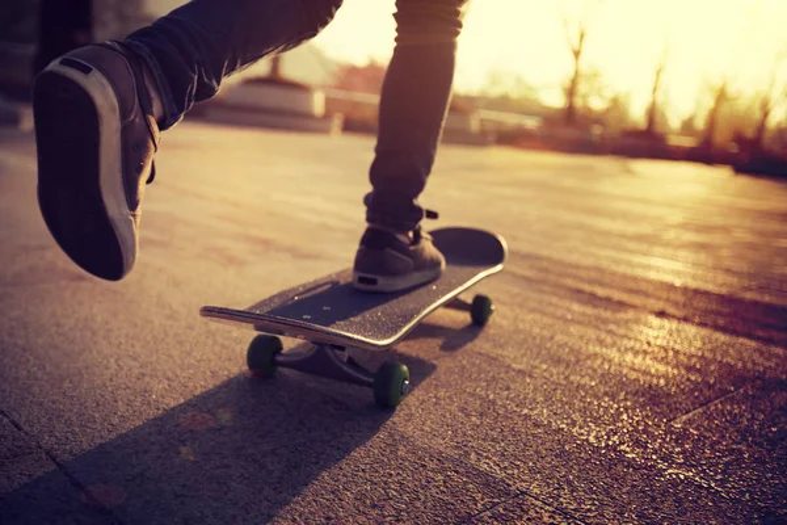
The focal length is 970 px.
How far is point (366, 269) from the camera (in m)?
1.803
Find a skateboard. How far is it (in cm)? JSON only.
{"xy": [365, 316], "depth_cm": 166.8}
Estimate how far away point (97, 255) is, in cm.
150.5
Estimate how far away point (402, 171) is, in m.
1.816
